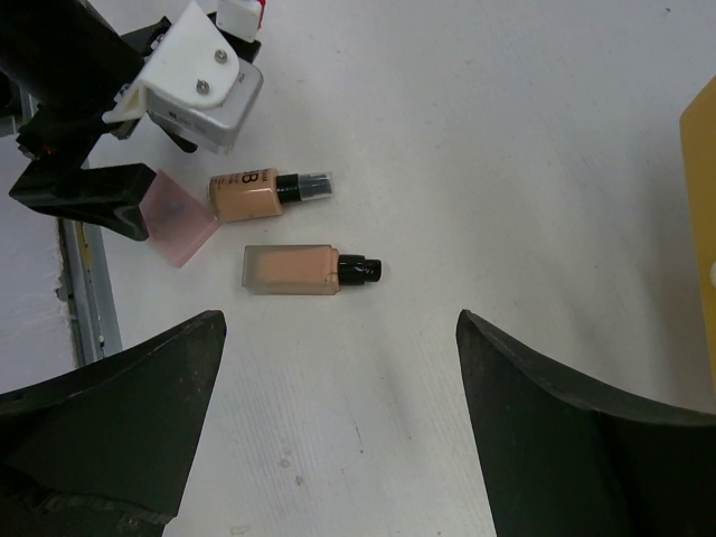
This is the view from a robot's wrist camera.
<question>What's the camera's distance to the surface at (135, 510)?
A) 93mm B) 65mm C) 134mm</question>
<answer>A)</answer>
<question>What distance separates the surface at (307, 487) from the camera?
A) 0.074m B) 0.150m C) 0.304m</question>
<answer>C)</answer>
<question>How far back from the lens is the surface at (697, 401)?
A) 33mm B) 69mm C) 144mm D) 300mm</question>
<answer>D)</answer>
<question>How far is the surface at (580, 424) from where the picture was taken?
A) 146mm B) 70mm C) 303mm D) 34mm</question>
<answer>B)</answer>
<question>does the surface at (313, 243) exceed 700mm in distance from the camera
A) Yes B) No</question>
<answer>B)</answer>
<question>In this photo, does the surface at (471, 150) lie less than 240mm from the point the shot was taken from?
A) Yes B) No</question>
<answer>B)</answer>
